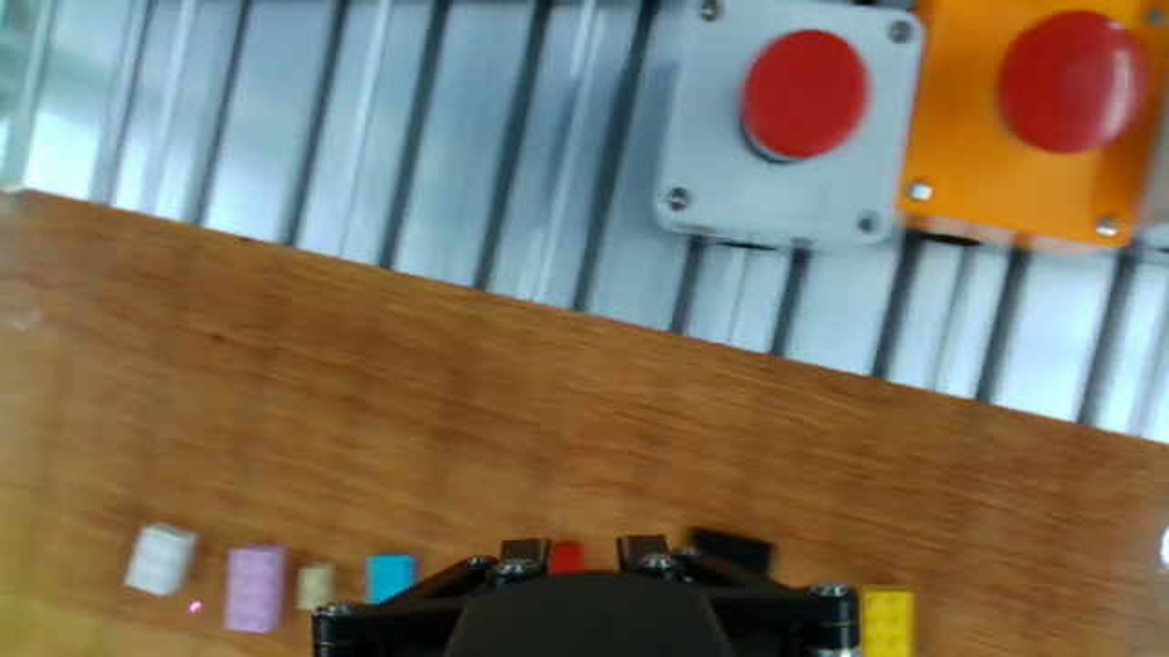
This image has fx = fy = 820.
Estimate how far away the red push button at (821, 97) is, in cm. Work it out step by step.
Actual span ≈ 3.3 cm
Opposite edges: (746, 82), (866, 106)
Span in pixels = √((866 − 746)² + (106 − 82)²) = 122 px
Depth = focal length × actual span / span in pixels = 820 × 3.3 / 122 = 22.2 cm
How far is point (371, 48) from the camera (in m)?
0.331
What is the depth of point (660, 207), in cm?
25.6
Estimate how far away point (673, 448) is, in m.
0.326
